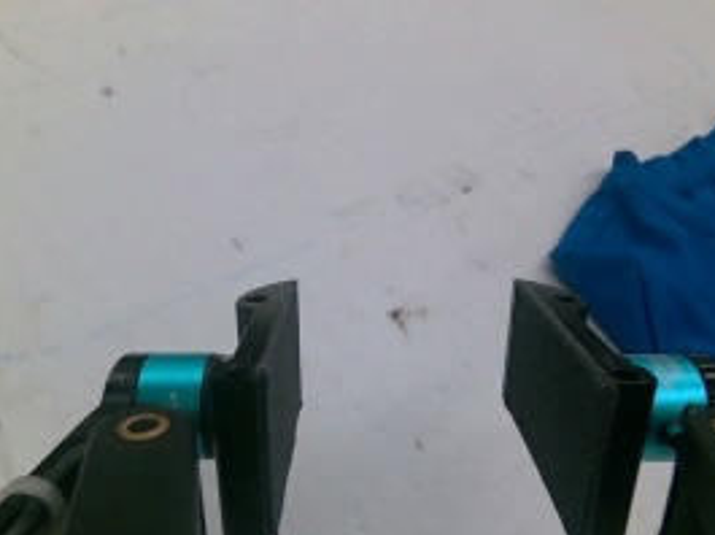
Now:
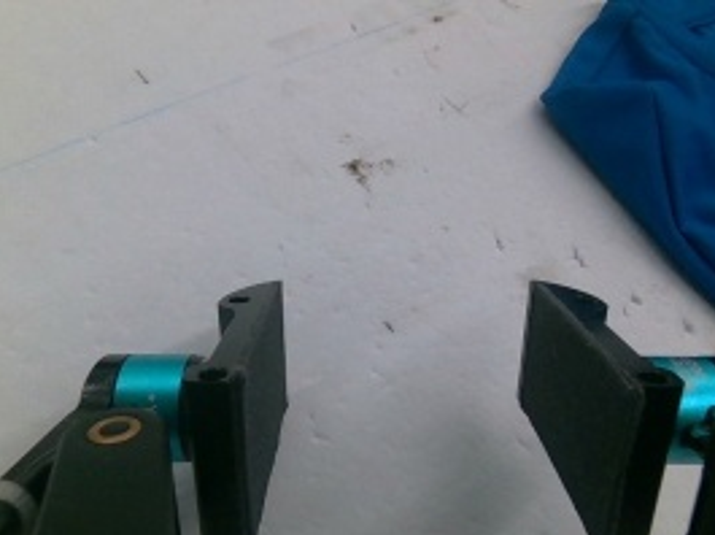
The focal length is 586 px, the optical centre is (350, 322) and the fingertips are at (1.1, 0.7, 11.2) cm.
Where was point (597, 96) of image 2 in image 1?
[591, 260]
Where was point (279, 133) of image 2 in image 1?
[338, 287]
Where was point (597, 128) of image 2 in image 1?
[592, 284]
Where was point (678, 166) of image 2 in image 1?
[658, 317]
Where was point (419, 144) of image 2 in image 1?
[448, 295]
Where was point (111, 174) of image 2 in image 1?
[213, 321]
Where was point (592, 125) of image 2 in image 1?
[588, 281]
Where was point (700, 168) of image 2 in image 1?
[679, 318]
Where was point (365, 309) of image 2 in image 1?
[401, 430]
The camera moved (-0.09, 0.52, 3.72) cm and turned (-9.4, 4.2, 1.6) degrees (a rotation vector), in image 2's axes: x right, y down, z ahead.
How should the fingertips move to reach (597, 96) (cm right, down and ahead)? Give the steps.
In image 1: (591, 260)
Lens distortion: small
With the camera's turn undone = (591, 260) rotated by (9.4, -4.2, -1.6) degrees = (546, 157)
Parallax in y = 157 - 96 = 61 px
Pixels from centre = 157 - 322 = -165 px
Depth = (focal length * move down - pixels from centre * move ahead) / parallax = (586 * 0.52 - (-165) * 3.72) / 61 = (304.72 - (-613.8)) / 61 = 918.52 / 61 = 15.1 cm
Right of the camera = (x - centre x) * depth / focal length = (597 - 350) * 15.1 / 586 = 6.4 cm
Down from the camera = (y - centre y) * depth / focal length = (96 - 322) * 15.1 / 586 = -5.8 cm
From the fingertips = (right, down, depth) - fingertips = (6.4, -5.8, 15.1) - (1.1, 0.7, 11.2) = (5.3, -6.5, 3.9) cm
Between the fingers? no
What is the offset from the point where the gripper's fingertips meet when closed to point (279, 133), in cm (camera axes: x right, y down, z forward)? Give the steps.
In image 1: (338, 287)
Lens distortion: small
With the camera's turn undone = (338, 287) rotated by (9.4, -4.2, -1.6) degrees = (292, 189)
Parallax in y = 189 - 133 = 56 px
Pixels from centre = 189 - 322 = -133 px
Depth = (focal length * move down - pixels from centre * move ahead) / parallax = (586 * 0.52 - (-133) * 3.72) / 56 = (304.72 - (-494.76)) / 56 = 799.48 / 56 = 14.3 cm
Right of the camera = (x - centre x) * depth / focal length = (279 - 350) * 14.3 / 586 = -1.7 cm
Down from the camera = (y - centre y) * depth / focal length = (133 - 322) * 14.3 / 586 = -4.6 cm
From the fingertips = (right, down, depth) - fingertips = (-1.7, -4.6, 14.3) - (1.1, 0.7, 11.2) = (-2.8, -5.3, 3.1) cm
Between the fingers? no
